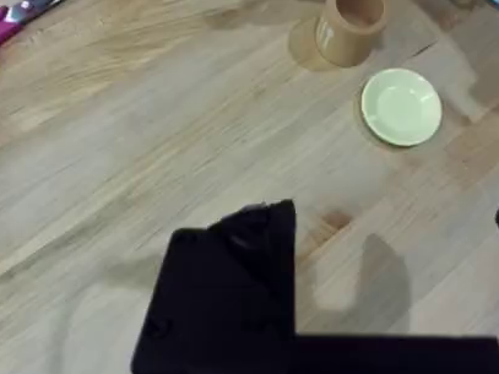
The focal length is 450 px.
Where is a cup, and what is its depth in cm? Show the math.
Pixel: (353, 19)
Edges: (323, 11), (380, 33)
Apparent size = sqrt((380 - 323)^2 + (33 - 11)^2) = 61 px
True size ≈ 5.6 cm
Depth = focal length * true size / apparent size = 450 * 5.6 / 61 = 41.3 cm
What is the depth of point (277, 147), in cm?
40.6
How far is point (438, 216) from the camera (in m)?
0.415
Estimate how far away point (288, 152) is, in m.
0.407
